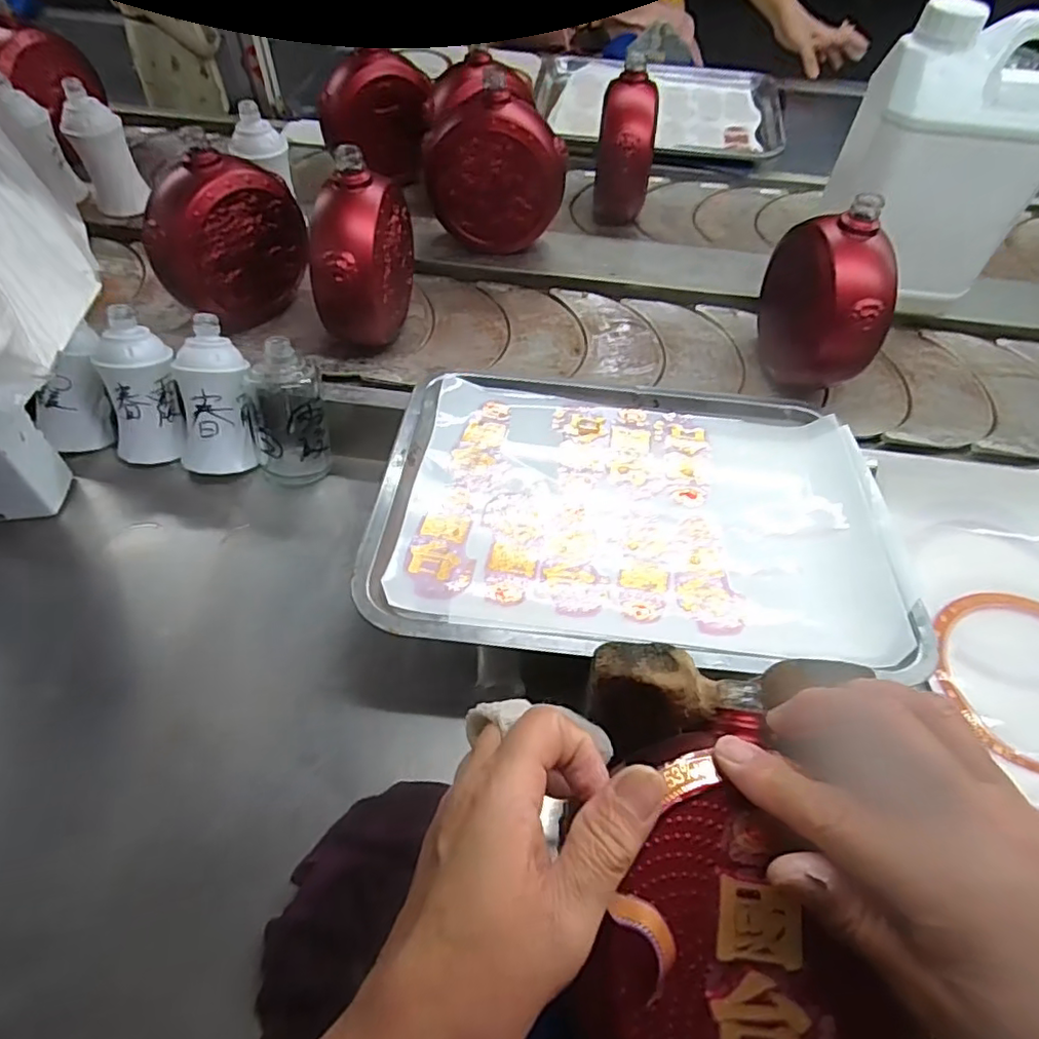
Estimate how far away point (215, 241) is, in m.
0.52
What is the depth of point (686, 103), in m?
0.88
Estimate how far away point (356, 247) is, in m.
0.51
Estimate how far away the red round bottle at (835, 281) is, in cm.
53.1
